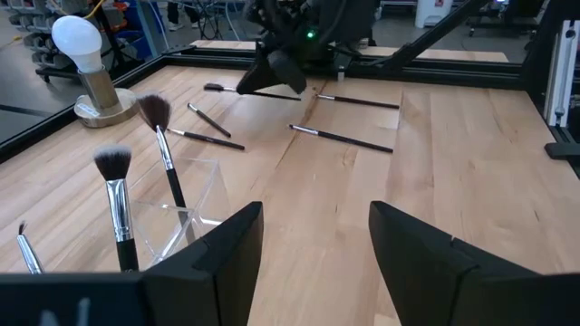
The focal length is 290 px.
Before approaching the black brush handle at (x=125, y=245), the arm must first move 5.3 inches left and 2.9 inches down.
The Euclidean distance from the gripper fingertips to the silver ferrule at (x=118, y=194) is 6.9 inches.
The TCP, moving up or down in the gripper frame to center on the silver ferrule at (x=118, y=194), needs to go 1.5 inches down.
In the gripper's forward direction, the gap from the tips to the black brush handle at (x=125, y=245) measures 3.4 inches.
